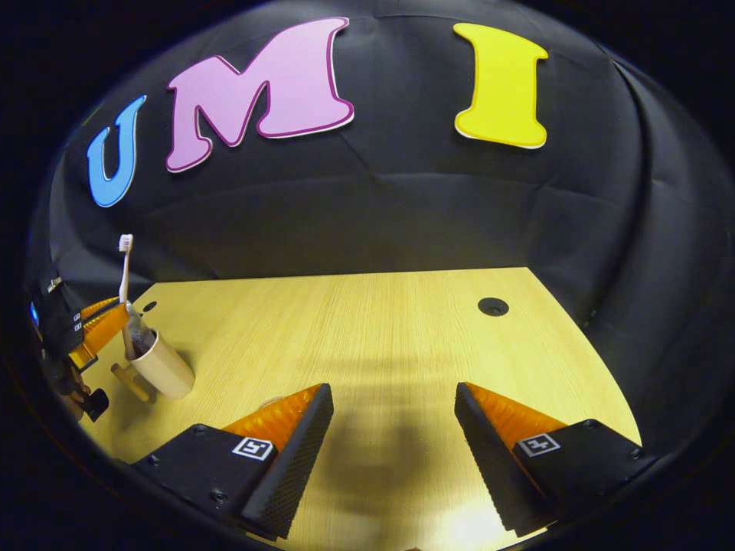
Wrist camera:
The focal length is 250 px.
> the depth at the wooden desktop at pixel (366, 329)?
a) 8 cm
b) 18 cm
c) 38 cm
c)
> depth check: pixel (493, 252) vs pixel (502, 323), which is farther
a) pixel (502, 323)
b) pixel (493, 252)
b)
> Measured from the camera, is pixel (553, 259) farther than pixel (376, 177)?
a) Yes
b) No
a)
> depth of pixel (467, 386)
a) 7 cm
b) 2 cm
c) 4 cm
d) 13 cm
d)
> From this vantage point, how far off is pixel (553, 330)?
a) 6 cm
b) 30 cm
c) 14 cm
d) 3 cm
b)
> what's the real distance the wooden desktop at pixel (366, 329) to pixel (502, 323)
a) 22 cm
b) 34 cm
a)
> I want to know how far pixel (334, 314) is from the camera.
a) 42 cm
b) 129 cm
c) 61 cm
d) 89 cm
a)
